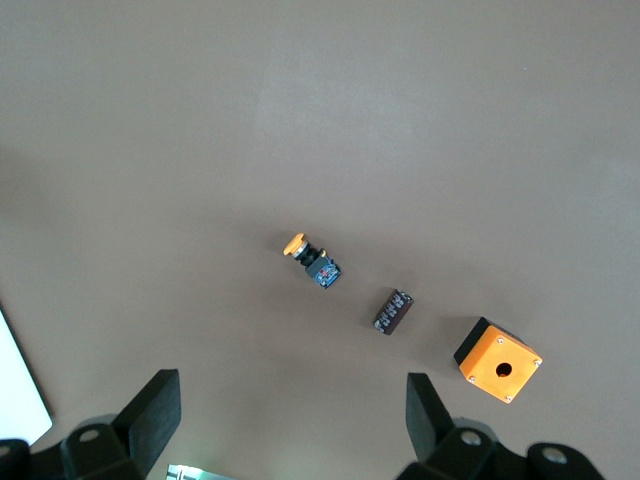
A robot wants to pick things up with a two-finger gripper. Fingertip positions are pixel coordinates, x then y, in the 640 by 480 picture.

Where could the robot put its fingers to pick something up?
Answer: [[301, 272], [328, 242]]

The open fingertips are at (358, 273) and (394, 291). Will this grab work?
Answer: No

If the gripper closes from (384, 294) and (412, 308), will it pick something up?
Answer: Yes

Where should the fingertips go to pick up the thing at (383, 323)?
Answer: [[379, 301], [406, 318]]

